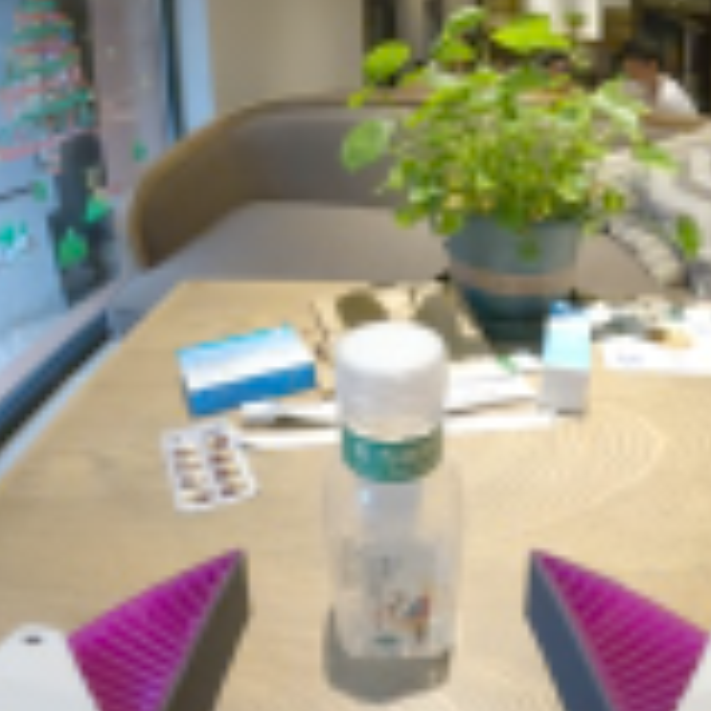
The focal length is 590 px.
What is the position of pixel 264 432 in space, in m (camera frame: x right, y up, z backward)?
(-0.068, -0.057, -0.431)

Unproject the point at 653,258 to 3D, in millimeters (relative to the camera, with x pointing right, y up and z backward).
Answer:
(666, 216, -1182)

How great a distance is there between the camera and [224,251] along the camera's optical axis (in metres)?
1.28

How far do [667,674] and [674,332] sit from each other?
1.711 feet

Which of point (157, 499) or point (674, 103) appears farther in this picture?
point (674, 103)

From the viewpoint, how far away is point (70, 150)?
124.1 centimetres

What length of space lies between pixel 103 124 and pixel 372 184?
2.425 ft

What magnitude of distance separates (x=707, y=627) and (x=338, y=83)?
3059 millimetres

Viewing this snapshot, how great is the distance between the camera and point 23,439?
1.05 meters

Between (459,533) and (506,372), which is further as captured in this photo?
(506,372)

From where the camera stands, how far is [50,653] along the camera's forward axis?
0.304ft

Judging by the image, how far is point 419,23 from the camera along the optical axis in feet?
14.13

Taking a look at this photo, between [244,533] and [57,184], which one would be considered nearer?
[244,533]

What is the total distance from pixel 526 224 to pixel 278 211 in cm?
117.3

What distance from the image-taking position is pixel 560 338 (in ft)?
1.46

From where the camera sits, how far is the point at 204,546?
0.34m

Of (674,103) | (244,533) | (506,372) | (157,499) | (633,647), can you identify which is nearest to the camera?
(633,647)

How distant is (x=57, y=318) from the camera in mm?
1266

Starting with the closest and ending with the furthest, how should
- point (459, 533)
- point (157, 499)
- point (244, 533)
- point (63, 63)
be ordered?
point (459, 533)
point (244, 533)
point (157, 499)
point (63, 63)

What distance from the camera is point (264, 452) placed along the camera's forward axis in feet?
1.35

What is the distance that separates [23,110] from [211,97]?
0.72 meters

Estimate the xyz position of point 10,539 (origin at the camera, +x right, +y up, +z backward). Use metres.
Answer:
(-0.236, -0.126, -0.334)

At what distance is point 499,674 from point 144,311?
100.3 centimetres
